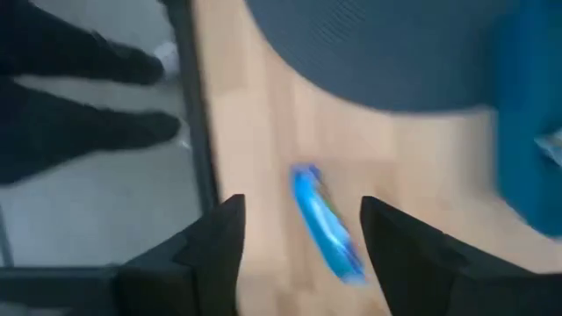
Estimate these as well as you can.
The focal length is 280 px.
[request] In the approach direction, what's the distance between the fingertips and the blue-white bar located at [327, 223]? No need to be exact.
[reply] 0.14 m or so.
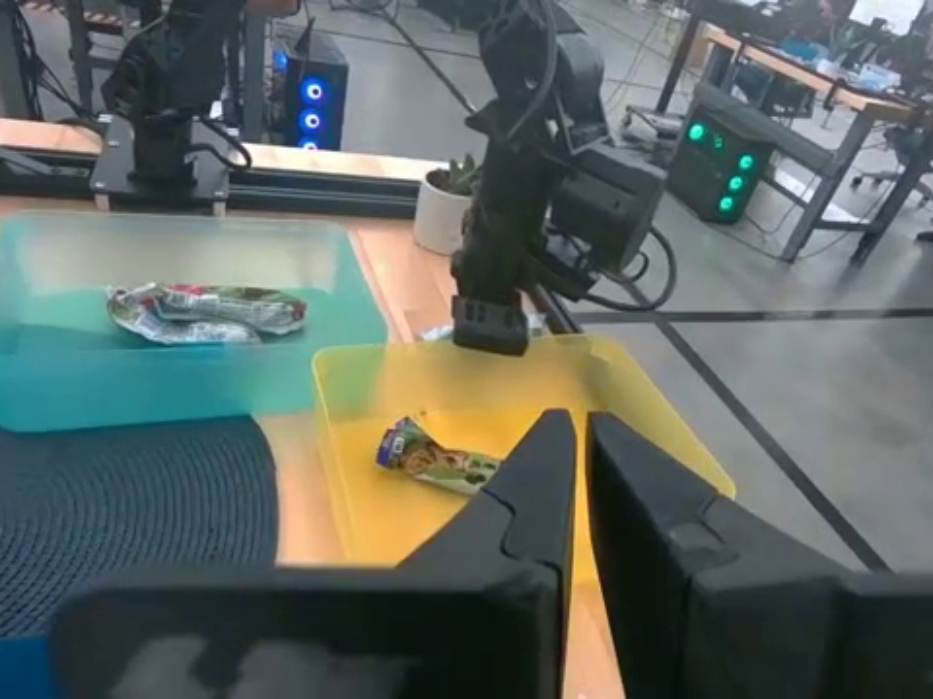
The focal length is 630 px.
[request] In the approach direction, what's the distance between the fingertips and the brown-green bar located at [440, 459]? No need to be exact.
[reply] 0.29 m or so.
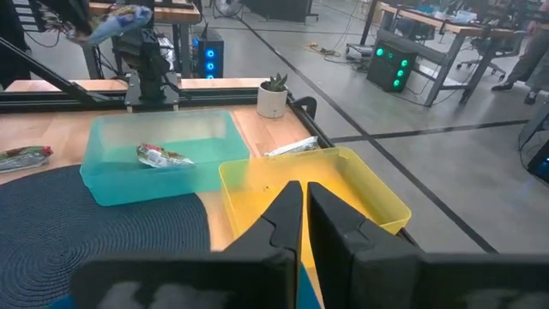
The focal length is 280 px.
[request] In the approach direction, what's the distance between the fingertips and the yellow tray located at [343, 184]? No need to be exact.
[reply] 0.39 m or so.
